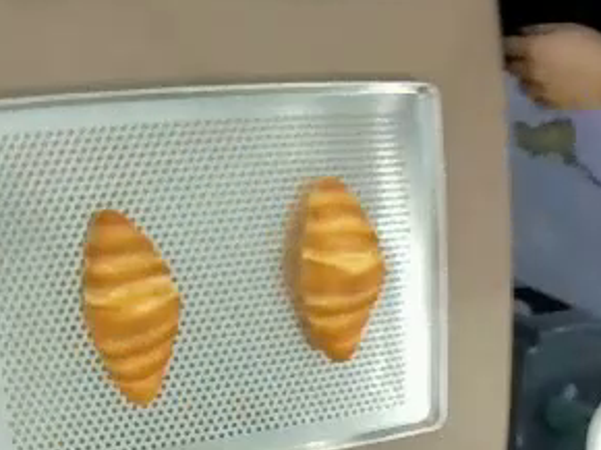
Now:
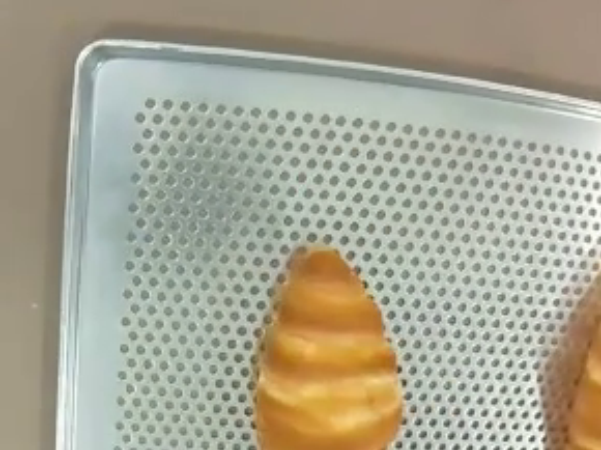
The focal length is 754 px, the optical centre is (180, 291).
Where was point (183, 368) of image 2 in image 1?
[35, 306]
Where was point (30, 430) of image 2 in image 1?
out of view
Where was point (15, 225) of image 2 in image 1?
out of view
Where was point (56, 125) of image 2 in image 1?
out of view
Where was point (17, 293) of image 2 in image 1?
out of view
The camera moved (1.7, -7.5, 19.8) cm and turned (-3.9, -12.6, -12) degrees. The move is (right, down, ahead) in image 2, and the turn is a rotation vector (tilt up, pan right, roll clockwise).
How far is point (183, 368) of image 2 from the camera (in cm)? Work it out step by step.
Same point in image 1: (35, 306)
Lens distortion: small
With the camera's turn undone = (35, 306) rotated by (3.9, 12.6, 12) degrees = (207, 242)
Shift in y = 242 − 368 = -126 px
Pixels from centre = 242 − 291 = -49 px
Depth = (focal length × move down − pixels from centre × move ahead) ÷ shift = (754 × (-7.5) − (-49) × 19.8) ÷ (-126) = (-5655 − (-970.2)) ÷ (-126) = -4684.8 ÷ (-126) = 37.2 cm
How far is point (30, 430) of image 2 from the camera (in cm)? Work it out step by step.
Same point in image 1: out of view, so can't triangulate
Depth ≈ 38.1 cm
